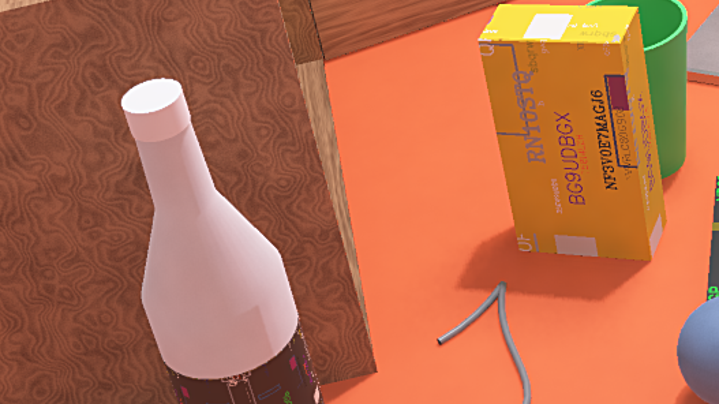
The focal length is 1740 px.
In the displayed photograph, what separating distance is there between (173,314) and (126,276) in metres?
0.171

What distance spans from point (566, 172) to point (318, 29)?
36.1 cm

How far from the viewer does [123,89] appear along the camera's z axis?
979 mm

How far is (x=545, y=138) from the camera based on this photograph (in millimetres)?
1115

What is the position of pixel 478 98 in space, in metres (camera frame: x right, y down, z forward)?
(0.092, -0.080, 1.348)

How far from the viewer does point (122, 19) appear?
3.130 feet

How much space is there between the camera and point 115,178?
3.317ft

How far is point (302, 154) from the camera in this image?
1.015 meters

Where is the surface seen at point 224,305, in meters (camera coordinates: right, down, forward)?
(-0.068, 0.052, 0.882)

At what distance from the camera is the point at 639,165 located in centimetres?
110.4

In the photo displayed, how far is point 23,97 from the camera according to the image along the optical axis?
975mm

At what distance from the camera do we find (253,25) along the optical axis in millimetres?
964

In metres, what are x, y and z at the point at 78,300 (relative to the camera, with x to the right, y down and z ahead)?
(-0.170, 0.060, 1.058)

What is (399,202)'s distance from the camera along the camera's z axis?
1.259m
